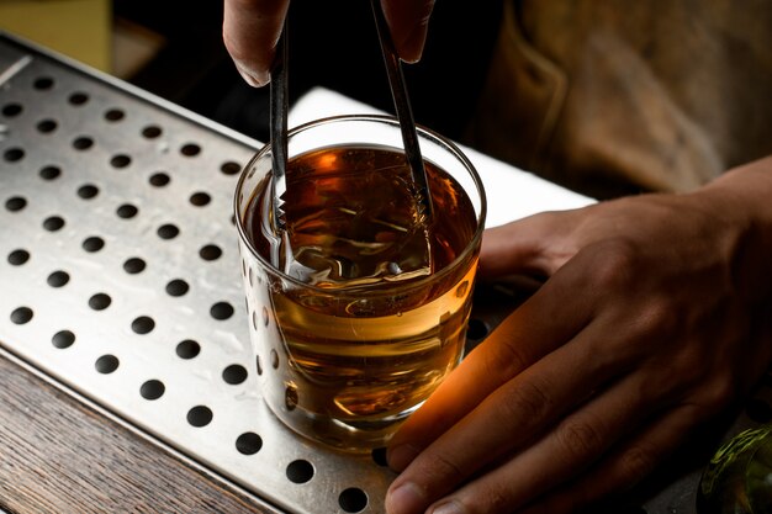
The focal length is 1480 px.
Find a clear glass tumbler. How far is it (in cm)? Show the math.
Position in the image: (357, 276)
Endpoints: (342, 446), (371, 116)
Size in pixels = sqrt((371 - 342)^2 + (446 - 116)^2) = 331 px
Real size: about 11.2 cm
Distance from the camera = focal length * real size / size in pixels = 1480 * 11.2 / 331 = 50.1 cm
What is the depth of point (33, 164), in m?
0.616
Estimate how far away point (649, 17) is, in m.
0.726
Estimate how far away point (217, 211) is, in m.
0.601
